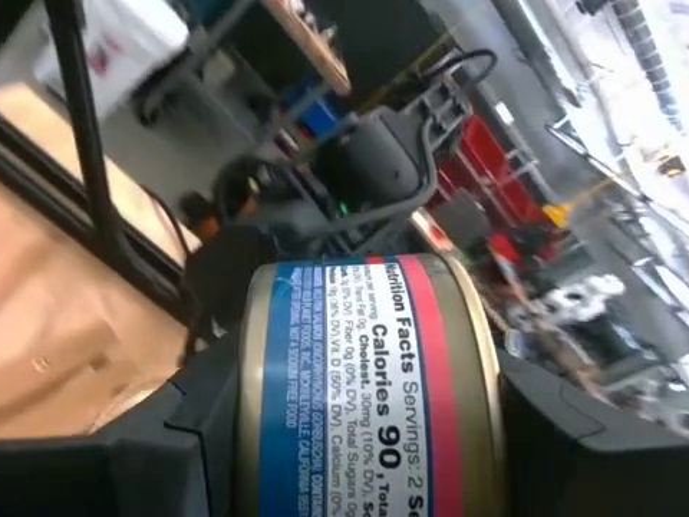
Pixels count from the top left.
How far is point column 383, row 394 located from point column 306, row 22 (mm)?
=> 2773 mm
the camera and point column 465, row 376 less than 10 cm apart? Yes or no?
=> yes
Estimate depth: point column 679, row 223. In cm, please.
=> 455.4 cm
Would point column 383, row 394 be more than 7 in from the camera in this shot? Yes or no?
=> no
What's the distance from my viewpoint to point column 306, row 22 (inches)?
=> 99.0 in
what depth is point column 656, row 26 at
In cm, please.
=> 371.7 cm
